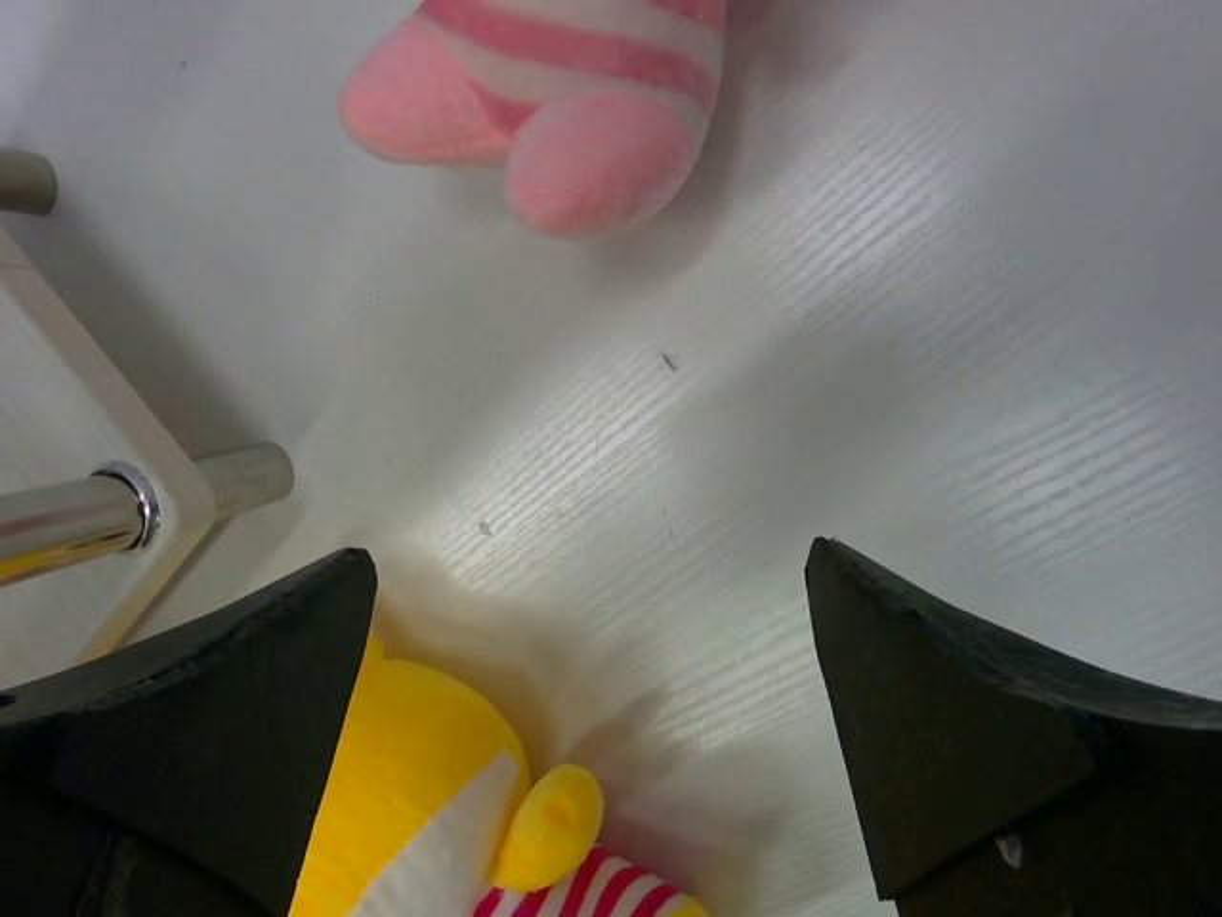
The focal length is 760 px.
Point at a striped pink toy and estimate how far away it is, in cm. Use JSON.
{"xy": [587, 96], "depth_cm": 17.2}
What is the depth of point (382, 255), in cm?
27.0
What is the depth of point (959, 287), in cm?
21.6
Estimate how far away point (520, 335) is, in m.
0.261
